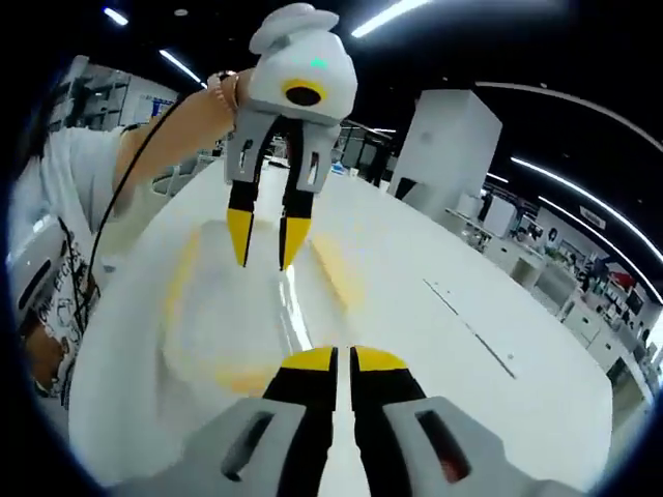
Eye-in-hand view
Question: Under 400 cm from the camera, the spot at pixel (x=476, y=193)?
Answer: yep

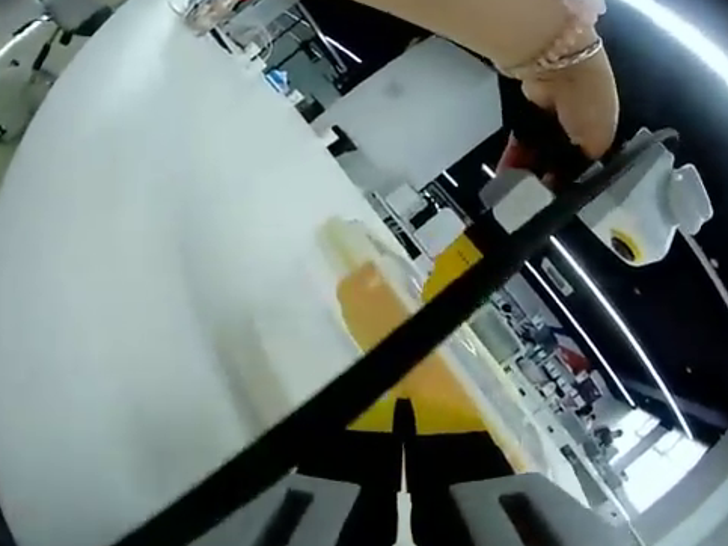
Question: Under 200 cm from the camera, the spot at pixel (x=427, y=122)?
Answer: nope

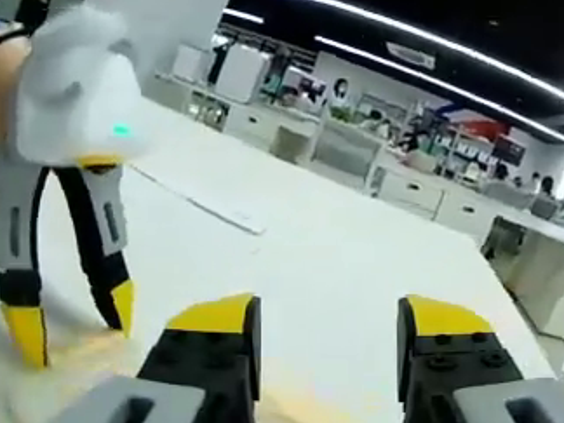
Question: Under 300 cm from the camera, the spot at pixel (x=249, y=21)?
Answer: nope

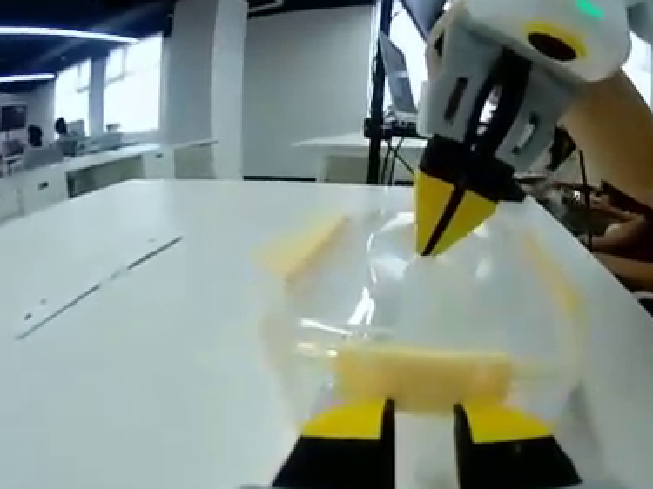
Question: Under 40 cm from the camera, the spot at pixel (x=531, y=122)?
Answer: yep

